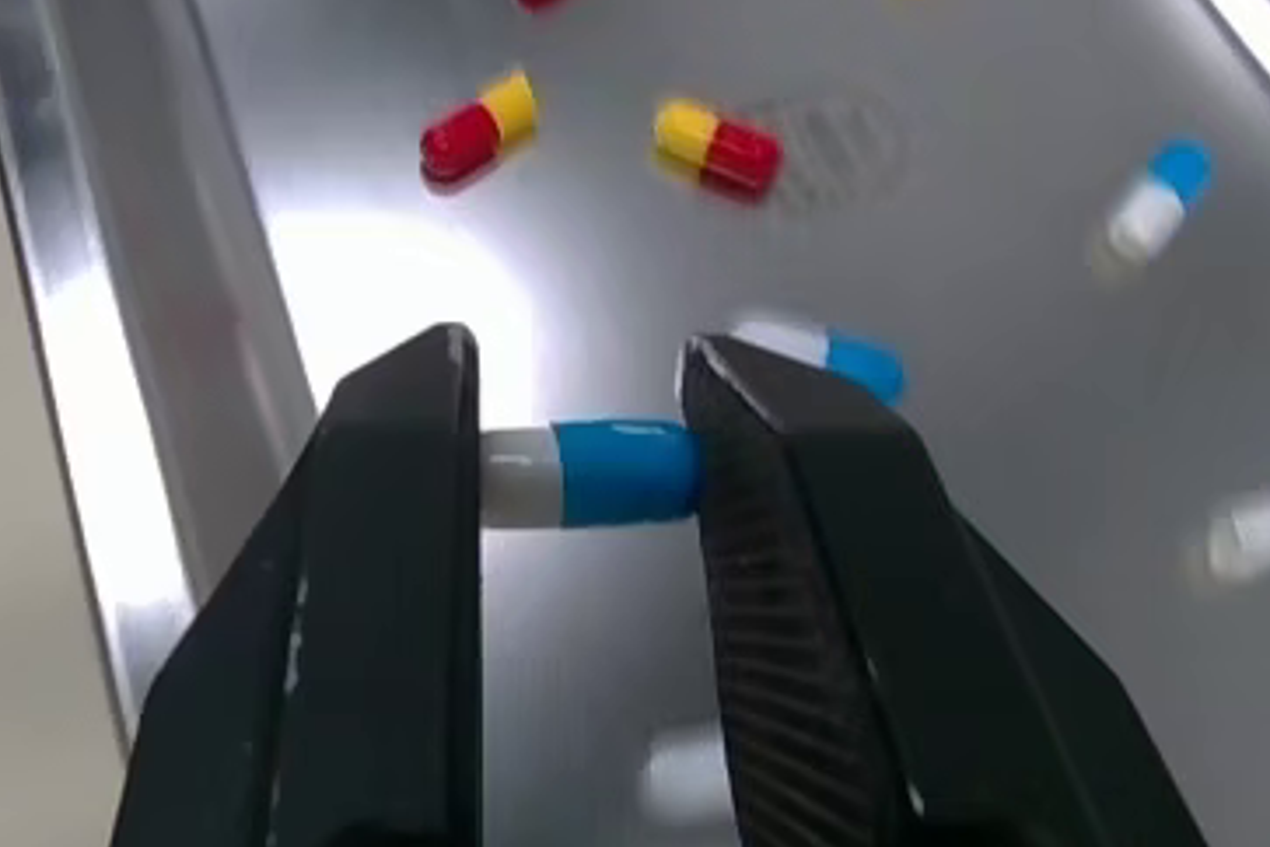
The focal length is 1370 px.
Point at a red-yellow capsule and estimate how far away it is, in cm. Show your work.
Pixel: (722, 145)
Edge pixels: (656, 119), (778, 172)
Span in pixels = √((778 - 656)² + (172 - 119)²) = 133 px
Actual span ≈ 1.9 cm
Depth = focal length · actual span / span in pixels = 1370 · 1.9 / 133 = 19.6 cm
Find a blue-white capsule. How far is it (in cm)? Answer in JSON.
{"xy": [1264, 530], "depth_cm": 17.6}
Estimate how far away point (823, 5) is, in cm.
21.5
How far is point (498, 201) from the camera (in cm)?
19.6
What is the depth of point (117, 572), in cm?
14.5
